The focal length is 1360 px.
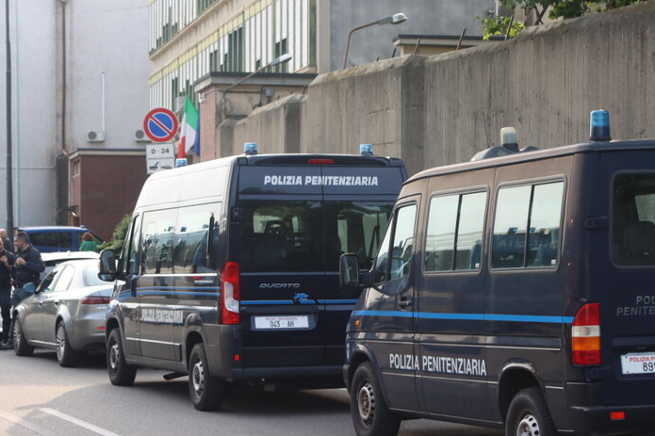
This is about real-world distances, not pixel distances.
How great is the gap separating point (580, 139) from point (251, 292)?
6.07 m

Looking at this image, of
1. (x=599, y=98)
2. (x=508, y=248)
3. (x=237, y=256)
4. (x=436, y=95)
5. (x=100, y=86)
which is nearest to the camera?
(x=508, y=248)

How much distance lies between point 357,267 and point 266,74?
2446cm

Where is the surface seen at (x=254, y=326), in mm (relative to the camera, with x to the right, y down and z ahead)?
(-667, 996, 12493)

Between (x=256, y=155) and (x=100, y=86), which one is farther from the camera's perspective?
(x=100, y=86)

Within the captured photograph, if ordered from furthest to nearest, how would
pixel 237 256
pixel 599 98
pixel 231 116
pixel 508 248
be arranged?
1. pixel 231 116
2. pixel 599 98
3. pixel 237 256
4. pixel 508 248

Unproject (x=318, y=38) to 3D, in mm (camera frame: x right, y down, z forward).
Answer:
(-268, -5122, 38738)

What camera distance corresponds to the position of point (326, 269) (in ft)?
42.2

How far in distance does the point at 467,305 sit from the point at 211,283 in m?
3.97

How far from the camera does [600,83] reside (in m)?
16.3

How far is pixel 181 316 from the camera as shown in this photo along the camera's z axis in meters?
13.4

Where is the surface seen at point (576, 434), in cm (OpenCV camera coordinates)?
(146, 127, 798)

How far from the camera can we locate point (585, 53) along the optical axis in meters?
16.7

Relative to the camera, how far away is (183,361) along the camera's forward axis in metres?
13.5

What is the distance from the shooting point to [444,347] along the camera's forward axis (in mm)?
9563

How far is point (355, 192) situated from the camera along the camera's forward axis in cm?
1310

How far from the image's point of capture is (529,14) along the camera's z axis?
2807 cm

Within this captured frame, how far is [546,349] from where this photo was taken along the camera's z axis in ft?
27.0

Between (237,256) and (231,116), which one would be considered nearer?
(237,256)

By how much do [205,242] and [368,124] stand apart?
10538 millimetres

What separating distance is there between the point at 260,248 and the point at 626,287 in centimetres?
514

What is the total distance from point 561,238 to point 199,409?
594 centimetres

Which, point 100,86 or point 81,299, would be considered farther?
point 100,86
